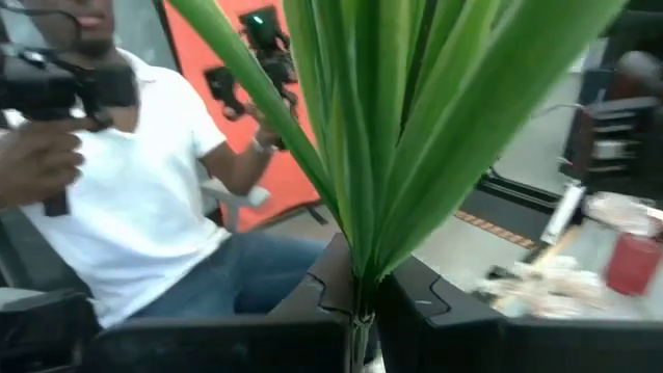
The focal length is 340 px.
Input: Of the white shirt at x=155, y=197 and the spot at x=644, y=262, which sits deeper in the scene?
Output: The white shirt at x=155, y=197
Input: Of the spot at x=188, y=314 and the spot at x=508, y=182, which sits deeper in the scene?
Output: The spot at x=508, y=182
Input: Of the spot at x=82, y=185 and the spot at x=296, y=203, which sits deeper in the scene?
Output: The spot at x=296, y=203
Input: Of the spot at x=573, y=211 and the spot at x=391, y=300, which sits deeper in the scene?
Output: The spot at x=573, y=211
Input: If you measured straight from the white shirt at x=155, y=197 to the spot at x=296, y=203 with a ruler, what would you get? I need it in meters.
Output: Around 1.483 m
